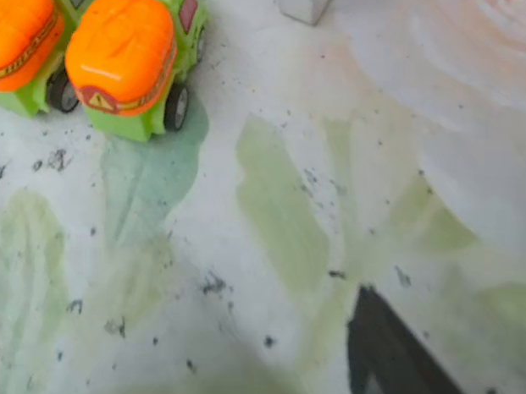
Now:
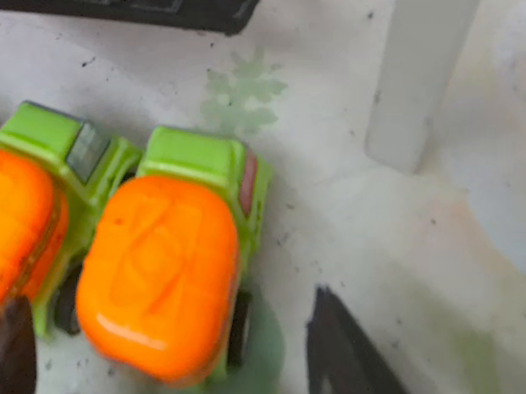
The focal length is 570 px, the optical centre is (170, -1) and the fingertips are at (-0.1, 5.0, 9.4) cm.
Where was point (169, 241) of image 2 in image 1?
[126, 22]
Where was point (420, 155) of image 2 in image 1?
[317, 9]
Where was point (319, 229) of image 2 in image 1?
[242, 59]
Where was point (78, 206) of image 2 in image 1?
[69, 24]
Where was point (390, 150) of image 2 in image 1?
[293, 1]
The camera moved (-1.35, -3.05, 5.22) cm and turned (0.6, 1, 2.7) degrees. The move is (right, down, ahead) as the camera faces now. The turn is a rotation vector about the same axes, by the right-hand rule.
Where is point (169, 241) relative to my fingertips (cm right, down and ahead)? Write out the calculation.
Match in image 1: (126, 22)
Lens distortion: small
With the camera's turn undone = (126, 22) rotated by (-0.6, -1, -2.7) degrees = (117, 30)
Parallax in y = 30 - 241 = -211 px
Pixels from centre = 30 - (-1) = 31 px
Depth = (focal length · move down - pixels from centre · move ahead) / parallax = (570 · (-3.05) - 31 · 5.22) / (-211) = (-1738.5 - 161.82) / (-211) = -1900.32 / (-211) = 9.0 cm
Right of the camera ≈ 0.0 cm
Down from the camera ≈ 3.6 cm
Offset = (right, down, depth) - fingertips = (0.0, 3.6, 9.0) - (-0.1, 5.0, 9.4) = (0.1, -1.4, -0.4) cm
Between the fingers? maybe
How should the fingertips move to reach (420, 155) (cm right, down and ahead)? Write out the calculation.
Match in image 1: (317, 9)
Lens distortion: small
With the camera's turn undone = (317, 9) rotated by (-0.6, -1, -2.7) degrees = (307, 8)
Parallax in y = 8 - 155 = -147 px
Pixels from centre = 8 - (-1) = 9 px
Depth = (focal length · move down - pixels from centre · move ahead) / parallax = (570 · (-3.05) - 9 · 5.22) / (-147) = (-1738.5 - 46.98) / (-147) = -1785.48 / (-147) = 12.1 cm
Right of the camera ≈ 5.3 cm
Down from the camera ≈ 3.1 cm
Offset = (right, down, depth) - fingertips = (5.3, 3.1, 12.1) - (-0.1, 5.0, 9.4) = (5.4, -1.9, 2.7) cm
Between the fingers? no
